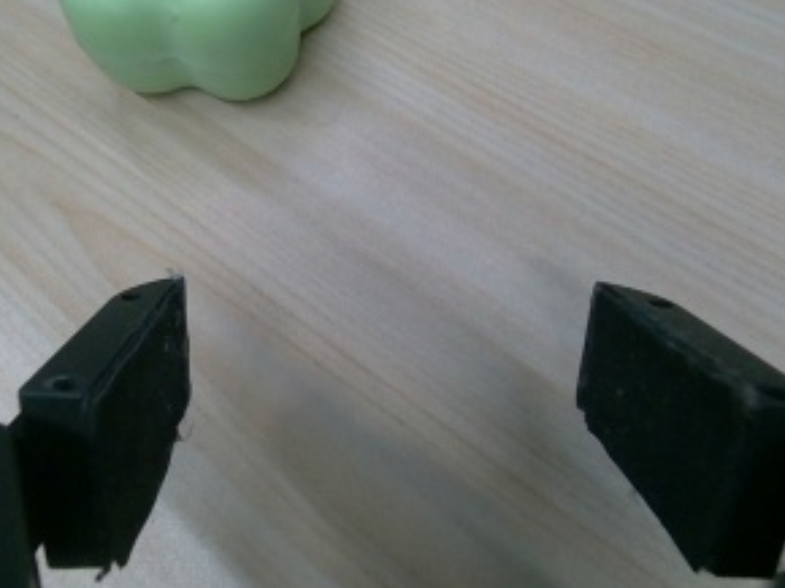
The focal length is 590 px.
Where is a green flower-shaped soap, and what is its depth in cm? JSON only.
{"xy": [201, 9], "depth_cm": 11.8}
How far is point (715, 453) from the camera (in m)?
0.066
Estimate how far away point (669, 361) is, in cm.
7.3
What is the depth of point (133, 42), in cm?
12.5
